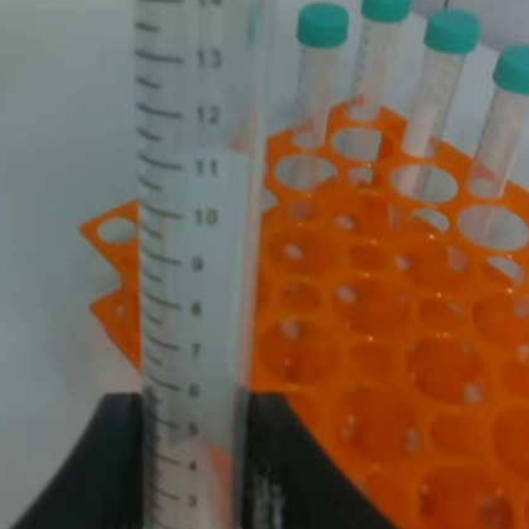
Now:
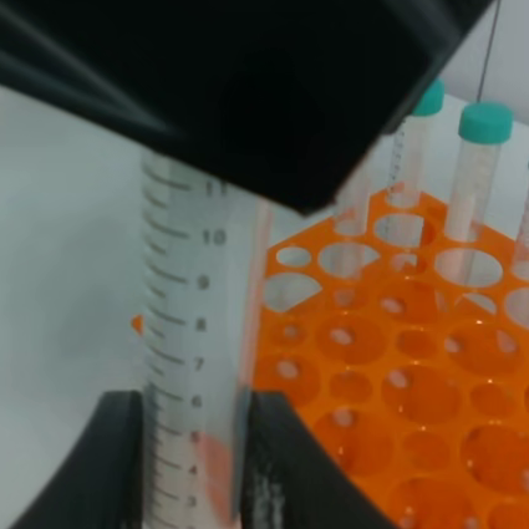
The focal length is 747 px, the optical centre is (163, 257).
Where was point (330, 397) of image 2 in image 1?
[279, 308]
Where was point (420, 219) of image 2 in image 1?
[378, 133]
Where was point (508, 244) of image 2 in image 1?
[465, 161]
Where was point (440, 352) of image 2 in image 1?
[390, 266]
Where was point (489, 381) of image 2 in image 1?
[438, 295]
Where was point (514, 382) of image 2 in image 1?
[462, 297]
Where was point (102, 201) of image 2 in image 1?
[54, 107]
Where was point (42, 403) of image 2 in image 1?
out of view
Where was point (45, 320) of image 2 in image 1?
out of view
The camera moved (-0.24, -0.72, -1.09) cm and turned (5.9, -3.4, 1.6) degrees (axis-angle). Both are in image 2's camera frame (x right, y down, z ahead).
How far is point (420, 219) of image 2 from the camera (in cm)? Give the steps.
Same point in image 1: (378, 133)
Lens distortion: small
With the camera's turn undone = (378, 133) rotated by (-5.9, 3.4, -1.6) degrees = (421, 203)
Disparity in y = 203 − 219 = -16 px
Pixels from centre = 203 − 257 = -54 px
Depth = (focal length × move down − pixels from centre × move ahead) / disparity = (747 × (-0.72) − (-54) × (-1.09)) / (-16) = (-537.84 − 58.86) / (-16) = -596.7 / (-16) = 37.3 cm
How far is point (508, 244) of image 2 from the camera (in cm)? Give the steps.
Same point in image 1: (465, 161)
Lens distortion: small
With the camera's turn undone = (465, 161) rotated by (-5.9, 3.4, -1.6) degrees = (513, 228)
Disparity in y = 228 − 244 = -16 px
Pixels from centre = 228 − 257 = -29 px
Depth = (focal length × move down − pixels from centre × move ahead) / disparity = (747 × (-0.72) − (-29) × (-1.09)) / (-16) = (-537.84 − 31.61) / (-16) = -569.45 / (-16) = 35.6 cm
